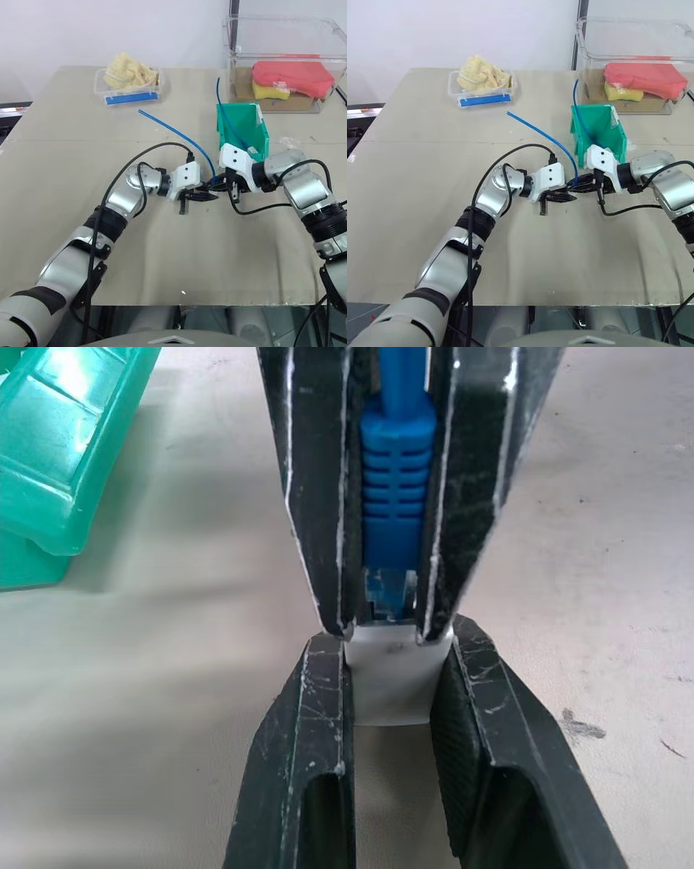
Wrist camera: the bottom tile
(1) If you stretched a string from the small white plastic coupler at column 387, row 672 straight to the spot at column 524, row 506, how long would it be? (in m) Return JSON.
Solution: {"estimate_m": 0.074}
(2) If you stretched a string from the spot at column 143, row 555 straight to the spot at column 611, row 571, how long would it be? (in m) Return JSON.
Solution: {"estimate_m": 0.127}
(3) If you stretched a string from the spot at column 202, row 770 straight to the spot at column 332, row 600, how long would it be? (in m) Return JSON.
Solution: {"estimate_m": 0.053}
